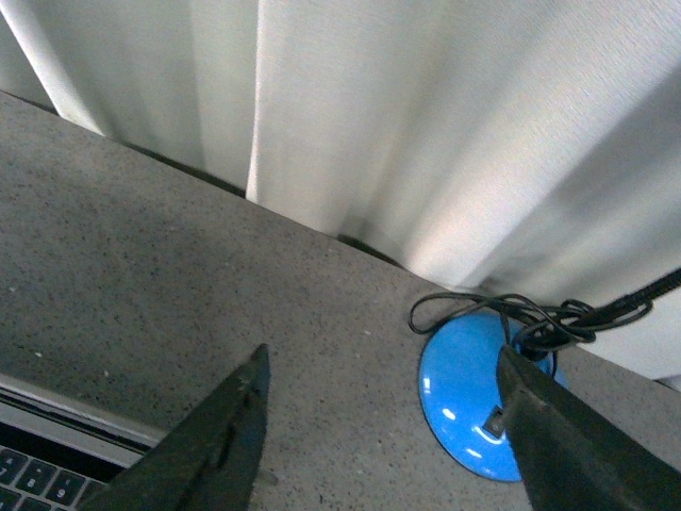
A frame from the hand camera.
[request] Shift needed to aim at the laptop seen at (43, 448), excluding any forward motion? No need to be exact.
[reply] Left: 8 inches / down: 7 inches
[request] How far ahead of the fingertips is the laptop seen at (43, 448), measured along the gripper's pointing direction? No need to be exact.
[reply] 4 inches
